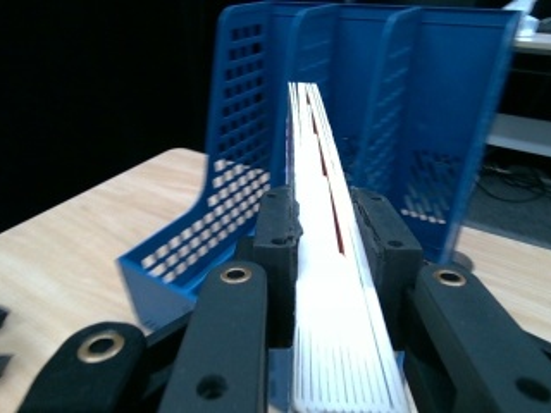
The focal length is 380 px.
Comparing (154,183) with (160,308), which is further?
(154,183)

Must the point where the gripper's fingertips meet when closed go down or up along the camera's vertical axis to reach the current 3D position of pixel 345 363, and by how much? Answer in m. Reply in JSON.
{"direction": "down", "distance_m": 0.021}

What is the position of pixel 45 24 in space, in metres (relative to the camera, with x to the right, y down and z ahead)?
(-0.629, -0.499, 1.044)

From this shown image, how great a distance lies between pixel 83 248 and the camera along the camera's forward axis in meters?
0.497

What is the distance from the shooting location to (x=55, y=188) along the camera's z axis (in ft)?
3.945

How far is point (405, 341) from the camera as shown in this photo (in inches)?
3.09

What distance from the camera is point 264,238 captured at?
0.082 metres

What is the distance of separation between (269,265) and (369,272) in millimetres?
23

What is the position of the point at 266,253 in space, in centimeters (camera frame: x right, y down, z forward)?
(-0.2, 1.0, 7.9)

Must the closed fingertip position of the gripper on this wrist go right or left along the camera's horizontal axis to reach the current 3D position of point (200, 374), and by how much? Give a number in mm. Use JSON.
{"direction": "left", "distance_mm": 23}

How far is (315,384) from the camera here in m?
0.062

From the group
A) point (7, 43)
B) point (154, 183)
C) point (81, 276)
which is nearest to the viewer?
point (81, 276)

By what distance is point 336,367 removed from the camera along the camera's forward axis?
0.064m

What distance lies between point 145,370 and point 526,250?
1.691 ft

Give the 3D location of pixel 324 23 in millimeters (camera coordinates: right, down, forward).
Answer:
(47, -176, 355)

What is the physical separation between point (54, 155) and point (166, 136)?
437 millimetres

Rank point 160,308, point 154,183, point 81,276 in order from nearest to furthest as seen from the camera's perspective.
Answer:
point 160,308
point 81,276
point 154,183

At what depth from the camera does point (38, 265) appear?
47.3 centimetres

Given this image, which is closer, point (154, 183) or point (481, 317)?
point (481, 317)

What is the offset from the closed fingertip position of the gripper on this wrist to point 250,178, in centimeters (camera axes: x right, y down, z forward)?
(-4.5, -4.3, 36.7)

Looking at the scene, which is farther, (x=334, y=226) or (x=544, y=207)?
(x=544, y=207)

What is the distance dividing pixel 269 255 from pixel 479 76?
0.342 m

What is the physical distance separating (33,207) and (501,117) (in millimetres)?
1970

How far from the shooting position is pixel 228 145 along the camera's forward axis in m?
0.423

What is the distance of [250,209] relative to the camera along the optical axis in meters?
0.498

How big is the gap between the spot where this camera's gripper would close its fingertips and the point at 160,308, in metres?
0.263

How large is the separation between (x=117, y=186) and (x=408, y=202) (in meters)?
0.465
